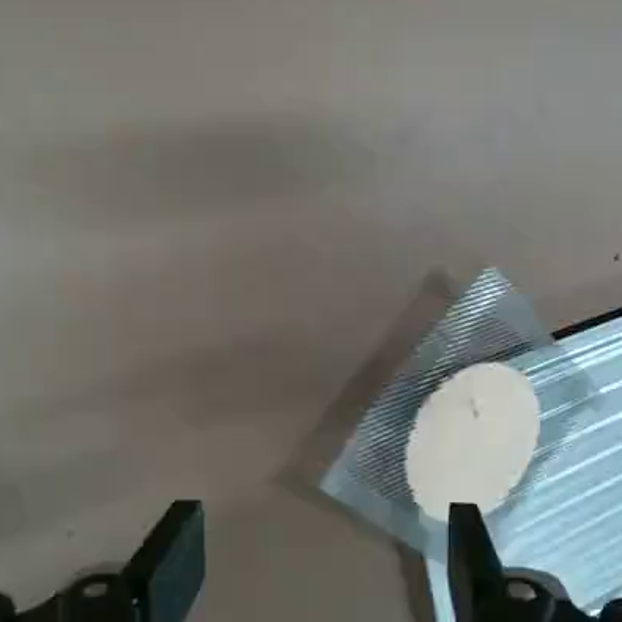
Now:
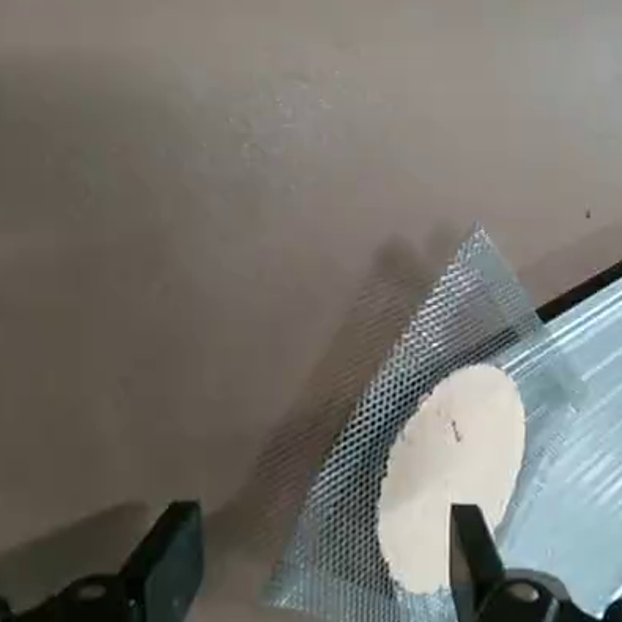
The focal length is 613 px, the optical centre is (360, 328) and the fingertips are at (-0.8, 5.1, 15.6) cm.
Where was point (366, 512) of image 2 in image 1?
[397, 450]
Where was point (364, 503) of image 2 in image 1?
[396, 444]
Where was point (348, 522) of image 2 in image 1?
[383, 453]
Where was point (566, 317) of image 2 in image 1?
[581, 337]
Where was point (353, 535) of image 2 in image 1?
[386, 464]
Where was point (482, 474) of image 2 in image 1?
[498, 447]
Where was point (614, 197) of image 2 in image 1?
out of view
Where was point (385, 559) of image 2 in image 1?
[410, 486]
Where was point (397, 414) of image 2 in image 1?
[424, 388]
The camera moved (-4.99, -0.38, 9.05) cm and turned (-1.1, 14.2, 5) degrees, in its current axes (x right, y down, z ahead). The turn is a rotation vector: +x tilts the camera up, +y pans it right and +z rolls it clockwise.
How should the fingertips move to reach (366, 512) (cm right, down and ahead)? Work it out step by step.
Match in image 1: (397, 450)
Lens distortion: small
Corrected for the turn = (397, 450) rotated by (1.1, -14.2, -5) degrees = (254, 442)
Parallax in x = 254 - 366 = -112 px
Pixels from centre = 254 - 360 = -106 px
Depth = (focal length * move right - pixels from centre * move ahead) / parallax = (613 * (-4.99) - (-106) * 9.05) / (-112) = (-3058.87 - (-959.3)) / (-112) = -2099.57 / (-112) = 18.7 cm
Right of the camera = (x - centre x) * depth / focal length = (366 - 360) * 18.7 / 613 = 0.2 cm
Down from the camera = (y - centre y) * depth / focal length = (512 - 328) * 18.7 / 613 = 5.6 cm
Offset = (right, down, depth) - fingertips = (0.2, 5.6, 18.7) - (-0.8, 5.1, 15.6) = (1.0, 0.5, 3.1) cm
Would the fingertips close on that exact spot? no
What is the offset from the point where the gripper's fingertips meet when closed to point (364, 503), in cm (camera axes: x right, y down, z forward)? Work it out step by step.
Match in image 1: (396, 444)
Lens distortion: small
Corrected for the turn = (396, 444) rotated by (1.1, -14.2, -5) degrees = (253, 436)
Parallax in x = 253 - 364 = -111 px
Pixels from centre = 253 - 360 = -107 px
Depth = (focal length * move right - pixels from centre * move ahead) / parallax = (613 * (-4.99) - (-107) * 9.05) / (-111) = (-3058.87 - (-968.35)) / (-111) = -2090.52 / (-111) = 18.8 cm
Right of the camera = (x - centre x) * depth / focal length = (364 - 360) * 18.8 / 613 = 0.1 cm
Down from the camera = (y - centre y) * depth / focal length = (503 - 328) * 18.8 / 613 = 5.4 cm
Offset = (right, down, depth) - fingertips = (0.1, 5.4, 18.8) - (-0.8, 5.1, 15.6) = (0.9, 0.3, 3.2) cm
Would the fingertips close on that exact spot? no
